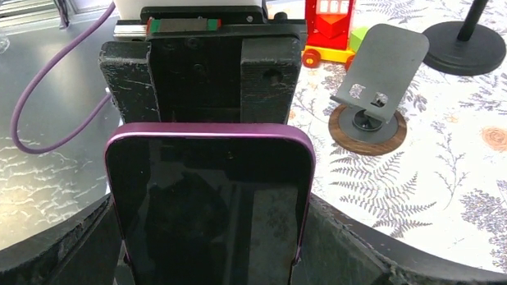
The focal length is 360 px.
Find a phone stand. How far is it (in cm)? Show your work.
Location: (367, 81)
Opposite edges: (359, 153), (391, 26)
Size in pixels = sqrt((391 - 359)^2 + (153 - 26)^2) = 131 px
Real size ≈ 14.6 cm
Depth = focal length * real size / size in pixels = 360 * 14.6 / 131 = 40.1 cm
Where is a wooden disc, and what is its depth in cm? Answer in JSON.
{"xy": [355, 146], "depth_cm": 43.3}
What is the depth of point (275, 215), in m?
0.125
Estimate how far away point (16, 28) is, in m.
0.774
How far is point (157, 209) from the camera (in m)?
0.126
